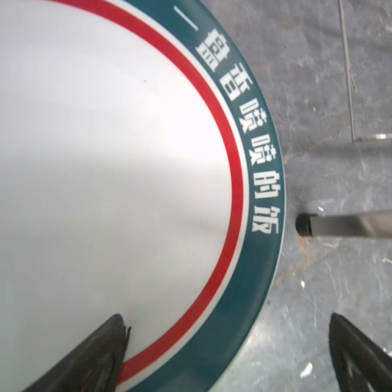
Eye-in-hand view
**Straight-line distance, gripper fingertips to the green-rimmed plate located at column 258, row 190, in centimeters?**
6.5 centimeters

